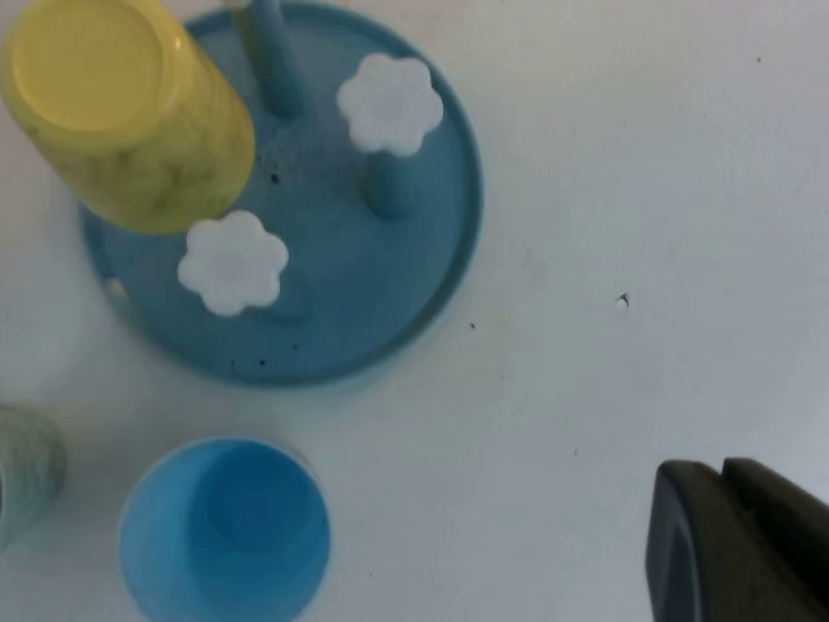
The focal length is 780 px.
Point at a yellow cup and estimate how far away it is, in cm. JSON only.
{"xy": [131, 109], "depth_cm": 24.3}
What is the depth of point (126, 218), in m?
0.305
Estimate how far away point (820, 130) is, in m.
0.419
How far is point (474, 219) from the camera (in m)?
0.402
